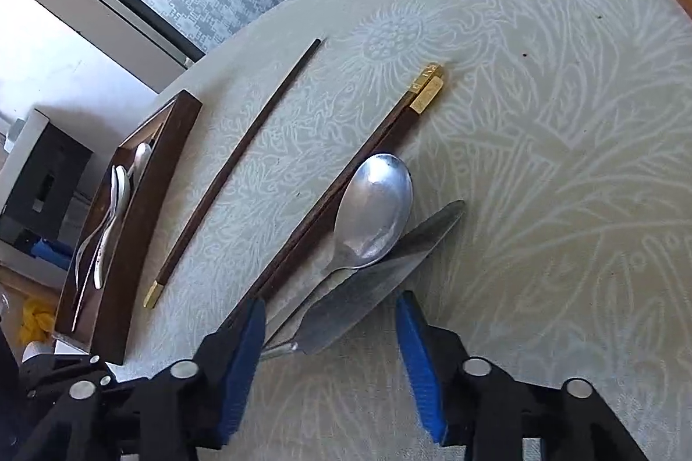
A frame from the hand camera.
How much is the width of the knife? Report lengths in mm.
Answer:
15 mm.
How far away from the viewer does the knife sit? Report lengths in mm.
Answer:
132 mm.
